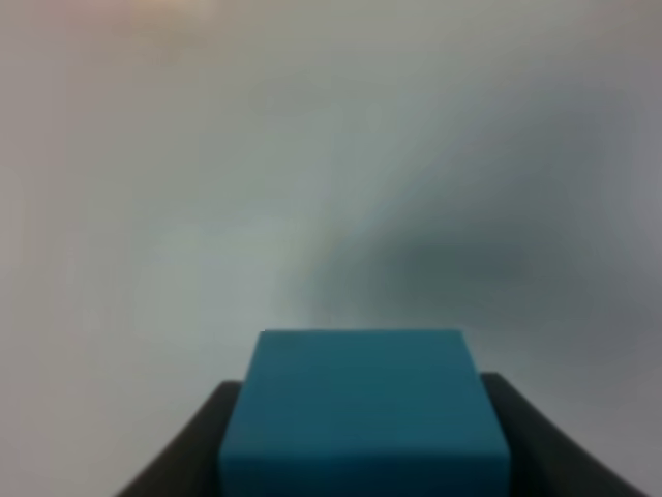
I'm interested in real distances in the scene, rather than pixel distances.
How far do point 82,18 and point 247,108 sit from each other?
8.3 cm

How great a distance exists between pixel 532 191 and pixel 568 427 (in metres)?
0.16

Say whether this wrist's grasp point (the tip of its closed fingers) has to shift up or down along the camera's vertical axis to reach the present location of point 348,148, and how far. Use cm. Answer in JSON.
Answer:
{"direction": "up", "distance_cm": 7.2}

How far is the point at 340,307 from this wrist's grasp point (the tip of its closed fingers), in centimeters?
14.6

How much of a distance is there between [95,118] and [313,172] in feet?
0.32

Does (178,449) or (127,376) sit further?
(127,376)

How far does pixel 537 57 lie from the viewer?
0.25 meters

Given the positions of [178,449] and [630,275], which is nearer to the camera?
[178,449]

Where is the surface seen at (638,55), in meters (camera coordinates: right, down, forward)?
(0.119, -0.076, 0.248)

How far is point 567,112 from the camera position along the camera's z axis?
253 mm

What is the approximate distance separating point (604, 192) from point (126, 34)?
20.8 centimetres

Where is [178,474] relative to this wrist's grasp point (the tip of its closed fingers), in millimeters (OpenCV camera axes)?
(-29, 9, -11)

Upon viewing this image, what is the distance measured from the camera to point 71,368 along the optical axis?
0.28 metres

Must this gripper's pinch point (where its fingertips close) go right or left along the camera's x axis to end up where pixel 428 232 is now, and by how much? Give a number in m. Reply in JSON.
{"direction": "right", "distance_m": 0.037}

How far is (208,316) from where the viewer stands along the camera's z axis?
271 mm

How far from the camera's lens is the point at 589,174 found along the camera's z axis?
0.831 ft

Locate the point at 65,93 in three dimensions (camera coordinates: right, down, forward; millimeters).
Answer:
(-115, -67, 274)

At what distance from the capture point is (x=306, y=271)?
266 mm

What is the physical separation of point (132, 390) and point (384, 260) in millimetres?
123

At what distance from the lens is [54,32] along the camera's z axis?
0.901 feet

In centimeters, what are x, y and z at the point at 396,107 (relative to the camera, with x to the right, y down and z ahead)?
(2.6, -5.8, 25.9)

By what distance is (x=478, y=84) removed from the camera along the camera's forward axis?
255 millimetres

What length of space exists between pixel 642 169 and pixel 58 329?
25.2 centimetres

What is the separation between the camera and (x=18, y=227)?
27.7 centimetres

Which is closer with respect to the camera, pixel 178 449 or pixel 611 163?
pixel 178 449
